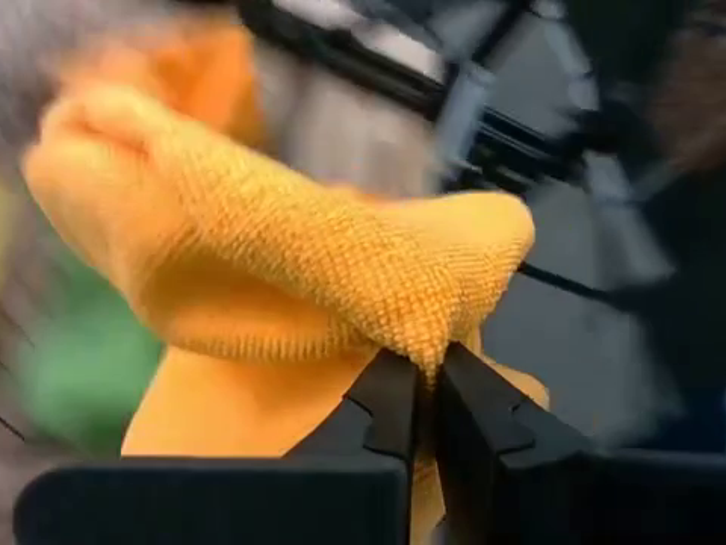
Input: camera to point [428, 417] distance pls
Output: 91 millimetres
Input: In this photo, does point [522, 124] lie less than 1000 millimetres from the point the shot was taken from? Return a boolean.
Output: True
Input: Camera-to-point [247, 294] range?
Output: 114 millimetres
Input: Tell me how far into the scene point [486, 168] sits, measured from the camera.
Output: 831 millimetres
